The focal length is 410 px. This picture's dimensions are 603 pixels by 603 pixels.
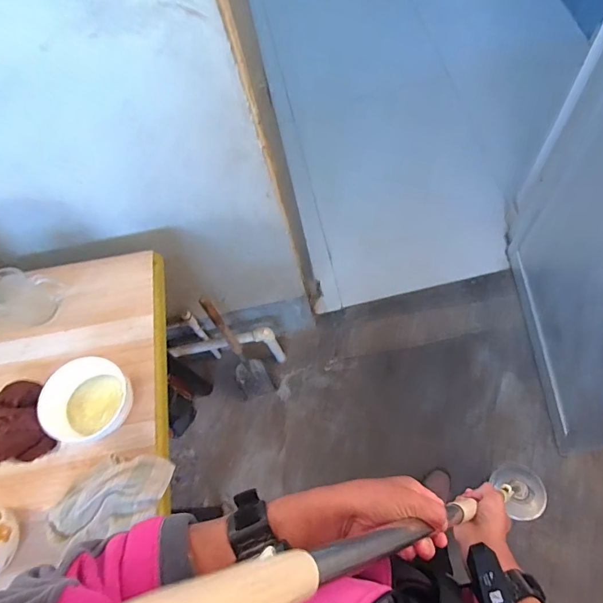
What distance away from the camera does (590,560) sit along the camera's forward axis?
1.017 metres

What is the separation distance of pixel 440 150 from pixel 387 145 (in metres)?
0.253

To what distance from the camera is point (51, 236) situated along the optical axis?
3.193 ft

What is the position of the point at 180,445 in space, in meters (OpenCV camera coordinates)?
(-0.378, 0.480, 1.366)

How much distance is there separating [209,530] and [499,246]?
1.810m

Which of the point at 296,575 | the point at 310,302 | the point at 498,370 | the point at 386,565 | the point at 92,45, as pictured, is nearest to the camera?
the point at 296,575

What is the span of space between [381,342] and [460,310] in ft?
1.001

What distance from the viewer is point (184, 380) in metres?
1.460

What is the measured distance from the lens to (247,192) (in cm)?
94.0

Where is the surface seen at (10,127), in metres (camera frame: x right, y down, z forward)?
(-0.457, -0.269, 0.789)

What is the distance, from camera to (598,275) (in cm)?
97.7

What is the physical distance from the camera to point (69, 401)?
0.749 metres

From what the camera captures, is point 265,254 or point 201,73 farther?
point 265,254

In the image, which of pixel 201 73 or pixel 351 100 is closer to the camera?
pixel 201 73

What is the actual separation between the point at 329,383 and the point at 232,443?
378 millimetres

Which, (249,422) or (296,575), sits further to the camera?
(249,422)

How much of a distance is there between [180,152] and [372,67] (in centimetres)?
182.6

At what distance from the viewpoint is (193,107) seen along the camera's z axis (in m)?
0.763

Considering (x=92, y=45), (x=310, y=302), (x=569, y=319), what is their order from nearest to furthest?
(x=92, y=45) → (x=569, y=319) → (x=310, y=302)

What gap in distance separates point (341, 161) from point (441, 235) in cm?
55.3

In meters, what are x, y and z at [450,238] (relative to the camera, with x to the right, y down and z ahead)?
(0.702, -0.280, 1.866)

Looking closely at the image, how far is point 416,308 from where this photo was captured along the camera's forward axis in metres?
1.441

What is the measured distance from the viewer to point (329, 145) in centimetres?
190.5
